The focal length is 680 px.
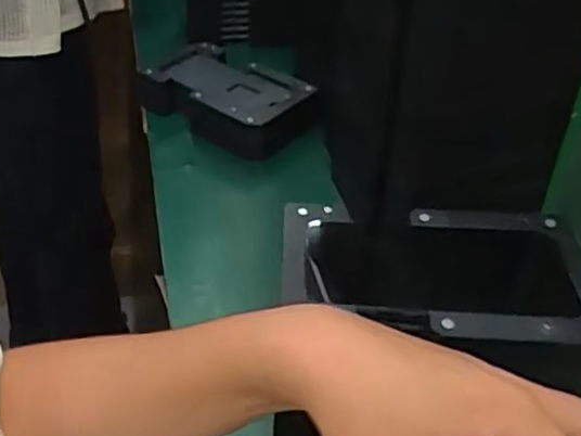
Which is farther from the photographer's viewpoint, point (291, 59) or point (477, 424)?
point (291, 59)

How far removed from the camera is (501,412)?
0.27 m

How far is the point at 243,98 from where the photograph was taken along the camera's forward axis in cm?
78.9

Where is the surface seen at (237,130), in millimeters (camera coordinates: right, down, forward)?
(-58, -95, 733)

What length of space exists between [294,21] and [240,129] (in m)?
0.25

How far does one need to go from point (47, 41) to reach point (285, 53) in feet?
1.04

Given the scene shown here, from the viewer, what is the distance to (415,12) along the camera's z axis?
0.52 metres

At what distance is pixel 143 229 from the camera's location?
4.710 feet

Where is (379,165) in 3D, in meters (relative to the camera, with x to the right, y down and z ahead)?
(0.081, -0.049, 0.637)

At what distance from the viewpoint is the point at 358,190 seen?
2.204 ft

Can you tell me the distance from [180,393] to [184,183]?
0.42 metres

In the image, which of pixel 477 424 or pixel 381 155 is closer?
pixel 477 424

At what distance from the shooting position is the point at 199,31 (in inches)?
38.20

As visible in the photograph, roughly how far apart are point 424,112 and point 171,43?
0.52 meters

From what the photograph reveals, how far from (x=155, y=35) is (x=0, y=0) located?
0.25m

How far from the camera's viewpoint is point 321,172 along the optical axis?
0.72 meters

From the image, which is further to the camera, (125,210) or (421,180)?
(125,210)

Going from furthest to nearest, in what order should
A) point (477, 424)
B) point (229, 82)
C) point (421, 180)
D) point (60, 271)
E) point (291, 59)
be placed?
1. point (60, 271)
2. point (291, 59)
3. point (229, 82)
4. point (421, 180)
5. point (477, 424)

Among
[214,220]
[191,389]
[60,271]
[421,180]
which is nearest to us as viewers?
[191,389]

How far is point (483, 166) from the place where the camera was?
1.873ft

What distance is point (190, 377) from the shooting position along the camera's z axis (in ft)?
1.06

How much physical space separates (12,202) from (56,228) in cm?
8.9

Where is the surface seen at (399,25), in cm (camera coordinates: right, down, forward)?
(8.8, -15.8, 56.0)
